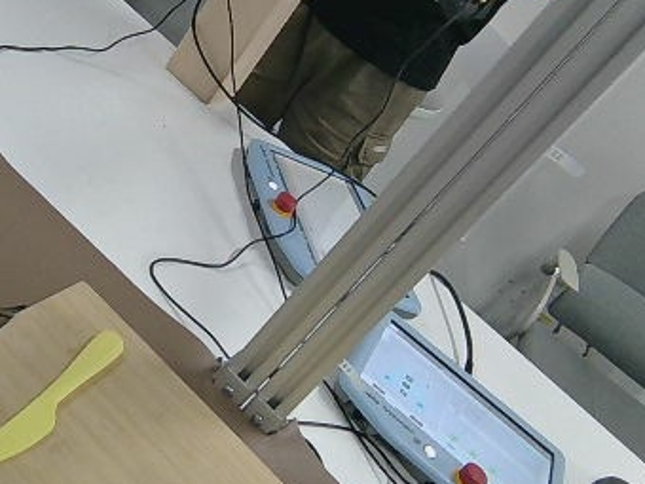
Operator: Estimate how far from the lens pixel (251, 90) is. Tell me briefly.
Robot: 169.4 cm from the camera.
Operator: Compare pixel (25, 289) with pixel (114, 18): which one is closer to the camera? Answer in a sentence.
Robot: Pixel (25, 289) is the nearer one.
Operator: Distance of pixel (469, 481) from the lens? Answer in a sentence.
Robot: That's 96.5 cm.
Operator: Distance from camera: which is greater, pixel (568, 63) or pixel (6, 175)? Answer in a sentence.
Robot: Pixel (6, 175) sits farther back.
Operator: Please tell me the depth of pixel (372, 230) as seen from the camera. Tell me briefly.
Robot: Roughly 62.8 cm from the viewpoint.
